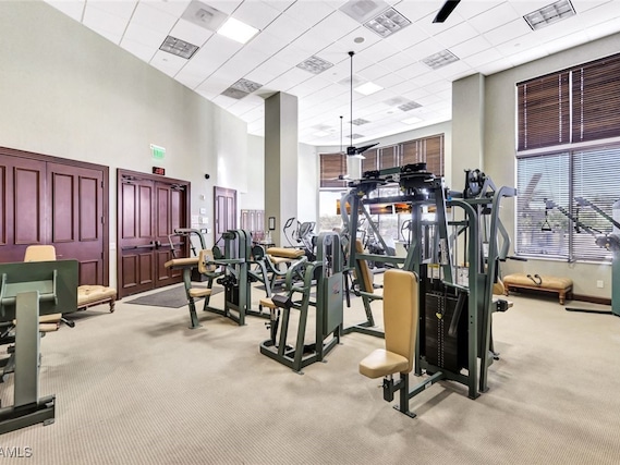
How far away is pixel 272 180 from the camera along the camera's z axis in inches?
305

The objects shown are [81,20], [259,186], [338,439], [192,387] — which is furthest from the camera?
[259,186]

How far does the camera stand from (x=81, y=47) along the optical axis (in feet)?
16.8

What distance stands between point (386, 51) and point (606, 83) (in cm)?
379

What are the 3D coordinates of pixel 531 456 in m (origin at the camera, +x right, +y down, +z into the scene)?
(1.37, 1.39, 2.02)

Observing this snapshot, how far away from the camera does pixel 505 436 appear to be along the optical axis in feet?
7.27

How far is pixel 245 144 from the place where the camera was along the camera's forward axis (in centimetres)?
960

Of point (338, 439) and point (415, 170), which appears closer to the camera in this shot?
point (338, 439)

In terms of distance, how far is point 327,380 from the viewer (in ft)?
9.68

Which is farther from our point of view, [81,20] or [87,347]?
[81,20]

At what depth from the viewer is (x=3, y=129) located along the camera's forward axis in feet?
14.0

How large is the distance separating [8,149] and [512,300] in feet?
27.6

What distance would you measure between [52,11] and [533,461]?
24.5 ft

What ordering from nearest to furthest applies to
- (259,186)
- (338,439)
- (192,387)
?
(338,439), (192,387), (259,186)

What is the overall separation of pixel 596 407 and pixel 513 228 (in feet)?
15.7

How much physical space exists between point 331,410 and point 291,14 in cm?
523

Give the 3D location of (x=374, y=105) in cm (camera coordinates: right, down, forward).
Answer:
(169, -336, 854)

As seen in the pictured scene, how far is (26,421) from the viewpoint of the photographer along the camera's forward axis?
223 centimetres

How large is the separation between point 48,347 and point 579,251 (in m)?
8.33

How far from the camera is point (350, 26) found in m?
5.18

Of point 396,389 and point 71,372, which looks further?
point 71,372

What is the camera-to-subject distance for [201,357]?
3440mm

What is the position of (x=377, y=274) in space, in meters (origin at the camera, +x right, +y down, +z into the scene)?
(1.87, 1.17, 8.99)
